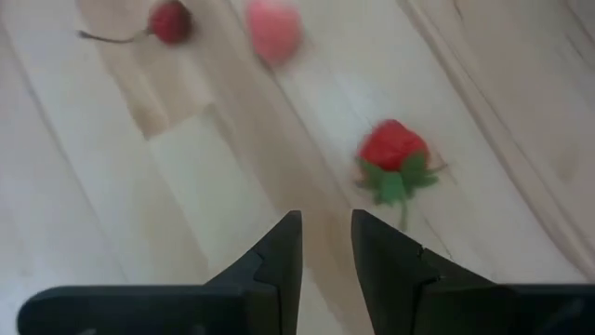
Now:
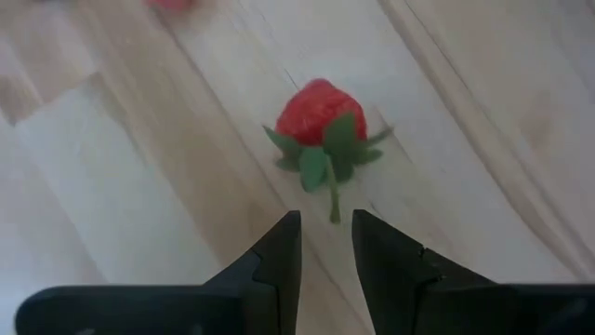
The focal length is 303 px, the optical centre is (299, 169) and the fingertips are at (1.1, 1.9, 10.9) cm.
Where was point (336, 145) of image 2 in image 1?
[404, 173]
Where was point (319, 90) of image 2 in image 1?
[395, 130]
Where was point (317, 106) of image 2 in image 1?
[392, 142]
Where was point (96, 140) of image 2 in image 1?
[209, 156]
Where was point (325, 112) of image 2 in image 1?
[402, 147]
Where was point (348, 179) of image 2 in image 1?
[410, 199]
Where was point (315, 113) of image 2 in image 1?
[391, 148]
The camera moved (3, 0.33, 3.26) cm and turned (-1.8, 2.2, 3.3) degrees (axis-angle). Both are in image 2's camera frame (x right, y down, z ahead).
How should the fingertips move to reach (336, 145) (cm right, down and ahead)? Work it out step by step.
Match in image 1: (404, 173)
Lens distortion: small
Corrected for the turn = (404, 173) rotated by (1.8, -2.2, -3.3) degrees = (391, 158)
Parallax in x = 391 − 336 = 55 px
Pixels from centre = 391 − 299 = 92 px
Depth = (focal length × move right − pixels from centre × move ahead) ÷ parallax = (303 × 3 − 92 × 3.26) ÷ 55 = (909 − 299.92) ÷ 55 = 609.08 ÷ 55 = 11.1 cm
Right of the camera = (x − centre x) × depth ÷ focal length = (336 − 299) × 11.1 ÷ 303 = 1.4 cm
Down from the camera = (y − centre y) × depth ÷ focal length = (145 − 169) × 11.1 ÷ 303 = -0.9 cm
From the fingertips = (right, down, depth) − fingertips = (1.4, -0.9, 11.1) − (1.1, 1.9, 10.9) = (0.3, -2.8, 0.2) cm
Between the fingers? no
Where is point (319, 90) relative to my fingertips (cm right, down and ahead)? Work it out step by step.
Match in image 1: (395, 130)
Lens distortion: small
Corrected for the turn = (395, 130) rotated by (1.8, -2.2, -3.3) degrees = (380, 116)
Parallax in x = 380 − 319 = 61 px
Pixels from centre = 380 − 299 = 81 px
Depth = (focal length × move right − pixels from centre × move ahead) ÷ parallax = (303 × 3 − 81 × 3.26) ÷ 61 = (909 − 264.06) ÷ 61 = 644.94 ÷ 61 = 10.6 cm
Right of the camera = (x − centre x) × depth ÷ focal length = (319 − 299) × 10.6 ÷ 303 = 0.7 cm
Down from the camera = (y − centre y) × depth ÷ focal length = (90 − 169) × 10.6 ÷ 303 = -2.8 cm
From the fingertips = (right, down, depth) − fingertips = (0.7, -2.8, 10.6) − (1.1, 1.9, 10.9) = (-0.4, -4.7, -0.3) cm
Between the fingers? no
